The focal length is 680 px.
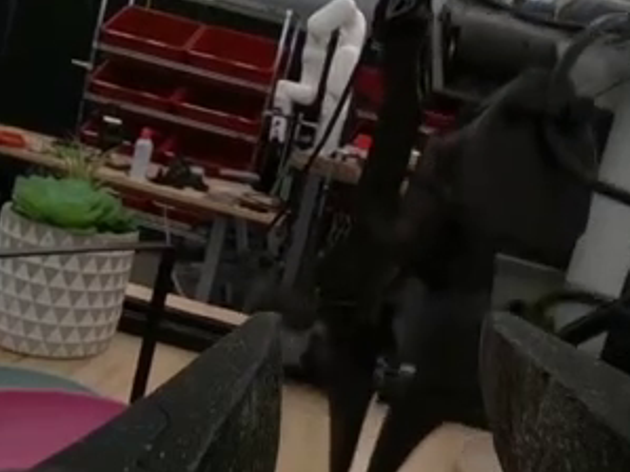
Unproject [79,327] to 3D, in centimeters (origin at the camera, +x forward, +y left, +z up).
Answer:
(65.8, 22.6, -8.8)

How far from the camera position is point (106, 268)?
0.657 m

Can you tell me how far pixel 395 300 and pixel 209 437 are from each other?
0.286 meters

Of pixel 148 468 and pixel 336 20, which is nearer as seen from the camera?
pixel 148 468

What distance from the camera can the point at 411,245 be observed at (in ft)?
1.110

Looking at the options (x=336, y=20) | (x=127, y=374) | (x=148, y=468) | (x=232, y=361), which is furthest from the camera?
(x=336, y=20)

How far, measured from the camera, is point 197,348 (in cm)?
75.1

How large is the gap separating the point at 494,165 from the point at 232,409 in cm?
23.5

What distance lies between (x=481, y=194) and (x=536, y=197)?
23 mm

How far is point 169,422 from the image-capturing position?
0.229ft

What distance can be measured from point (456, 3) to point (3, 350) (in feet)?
1.717

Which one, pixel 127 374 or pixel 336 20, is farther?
pixel 336 20

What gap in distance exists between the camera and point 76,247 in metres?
0.568

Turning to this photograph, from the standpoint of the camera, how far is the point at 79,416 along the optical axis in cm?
43.4

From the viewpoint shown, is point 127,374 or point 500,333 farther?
point 127,374

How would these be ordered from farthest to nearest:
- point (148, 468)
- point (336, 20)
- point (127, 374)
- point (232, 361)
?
point (336, 20), point (127, 374), point (232, 361), point (148, 468)

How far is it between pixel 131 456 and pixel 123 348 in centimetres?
68.3

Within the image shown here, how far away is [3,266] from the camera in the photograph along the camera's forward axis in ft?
2.110

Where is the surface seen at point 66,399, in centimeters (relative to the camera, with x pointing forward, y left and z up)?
(44.0, 15.9, -10.5)

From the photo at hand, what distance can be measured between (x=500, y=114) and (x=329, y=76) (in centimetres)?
248.9

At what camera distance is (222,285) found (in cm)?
321.4

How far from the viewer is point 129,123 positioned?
361.8 cm

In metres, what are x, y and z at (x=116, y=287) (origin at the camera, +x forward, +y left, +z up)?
(0.681, 0.196, -0.051)
